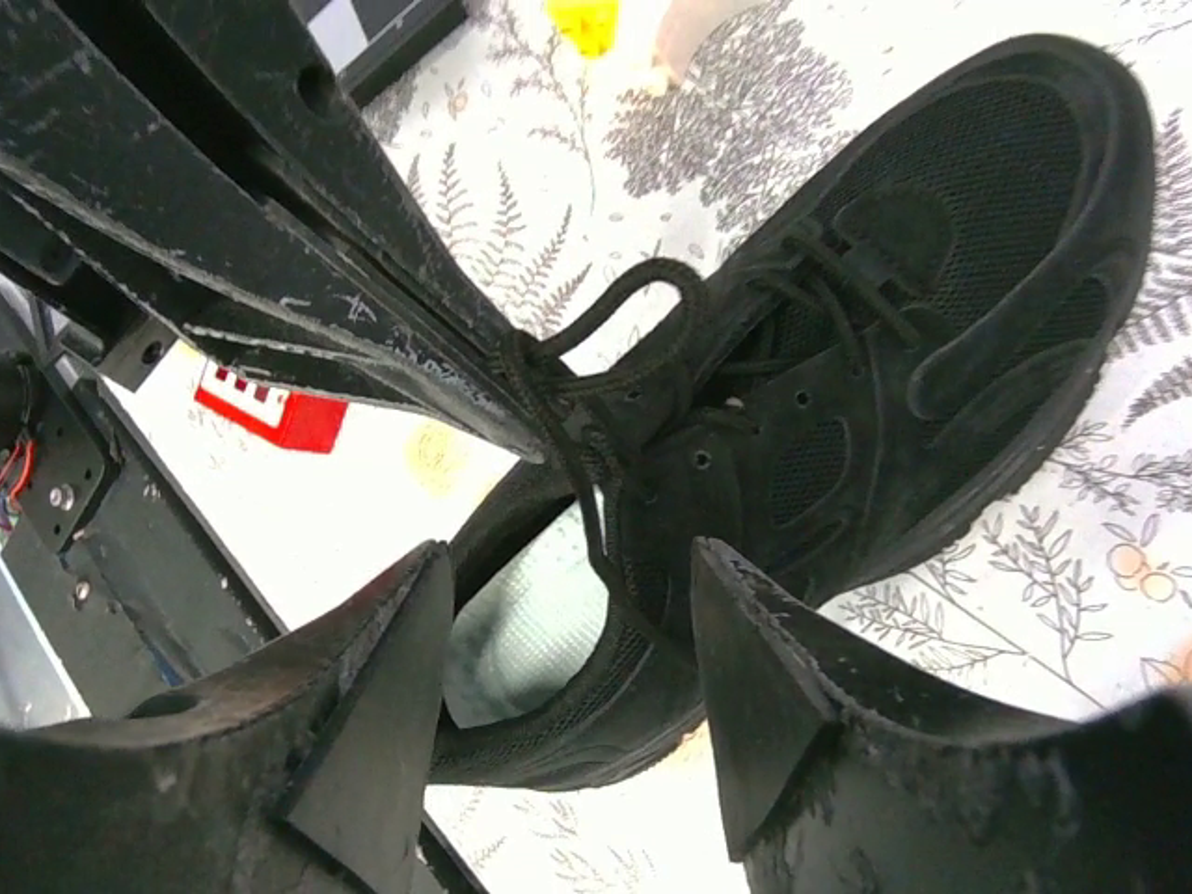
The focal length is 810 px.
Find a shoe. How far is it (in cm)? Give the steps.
Position in the image: (919, 302)
Edge pixels: (457, 783), (1146, 104)
Size in pixels = √((1146 - 457)² + (783 - 104)²) = 967 px
Actual size ≈ 24.5 cm
Depth = focal length × actual size / size in pixels = 810 × 24.5 / 967 = 20.5 cm
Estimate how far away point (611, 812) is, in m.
0.299
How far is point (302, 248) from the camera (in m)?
0.138
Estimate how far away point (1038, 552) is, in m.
0.244
